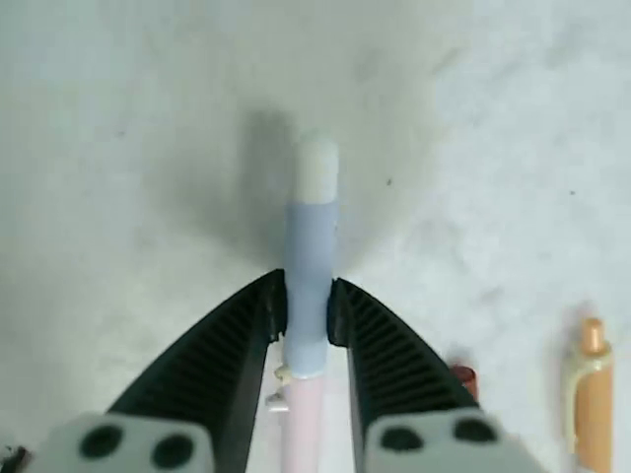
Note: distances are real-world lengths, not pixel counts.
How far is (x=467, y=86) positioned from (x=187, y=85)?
0.229 ft

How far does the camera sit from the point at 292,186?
119 mm

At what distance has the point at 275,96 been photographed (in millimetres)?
111

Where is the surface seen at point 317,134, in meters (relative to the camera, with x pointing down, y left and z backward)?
(-0.026, 0.002, -0.115)

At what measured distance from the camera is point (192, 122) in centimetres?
11.3

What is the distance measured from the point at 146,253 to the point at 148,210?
0.01 meters

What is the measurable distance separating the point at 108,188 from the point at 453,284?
0.330 feet

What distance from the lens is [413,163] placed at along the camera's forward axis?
119mm

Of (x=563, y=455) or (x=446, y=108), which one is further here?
(x=563, y=455)

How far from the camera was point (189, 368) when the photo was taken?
0.314 ft

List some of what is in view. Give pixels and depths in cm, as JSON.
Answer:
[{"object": "orange pen", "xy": [591, 395], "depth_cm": 14.7}]

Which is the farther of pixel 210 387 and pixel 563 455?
pixel 563 455

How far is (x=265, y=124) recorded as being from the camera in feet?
0.37

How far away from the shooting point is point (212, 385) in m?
0.09

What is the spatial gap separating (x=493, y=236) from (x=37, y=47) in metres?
0.13

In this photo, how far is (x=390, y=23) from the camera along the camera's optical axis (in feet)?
0.35

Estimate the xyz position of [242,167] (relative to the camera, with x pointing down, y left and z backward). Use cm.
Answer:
(-1.9, 2.2, -11.8)
